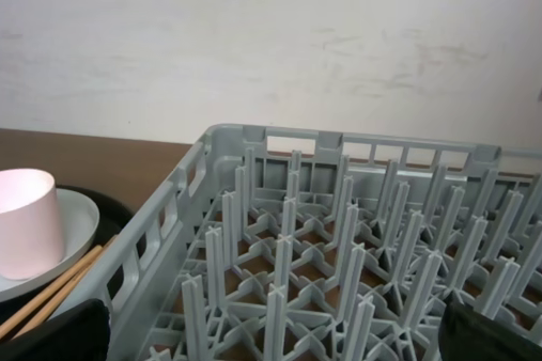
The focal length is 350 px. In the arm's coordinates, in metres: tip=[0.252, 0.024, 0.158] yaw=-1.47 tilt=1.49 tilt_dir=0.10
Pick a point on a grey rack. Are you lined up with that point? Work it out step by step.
Grey rack: pixel (253, 144)
Going straight down, the gripper lands: below the image
Error right in the image ≈ -0.023 m
Error up in the image ≈ 0.344 m
Image right, in the arm's axes = (cos(yaw), sin(yaw)) = (cos(-1.47), sin(-1.47)) = (0.101, -0.995)
Image up, in the arm's axes = (-sin(yaw), cos(yaw)) = (0.995, 0.101)
Move = error right × image right + error up × image up = -0.023 × (0.101, -0.995) + 0.344 × (0.995, 0.101) = (0.340, 0.058) m
Target = tip + move = (0.252, 0.024) + (0.340, 0.058) = (0.592, 0.082) m
Distance to move = √(0.340² + 0.058²) = 0.345 m
Lined up (within 0.02 m)? 0.345 ≥ 0.02, so no
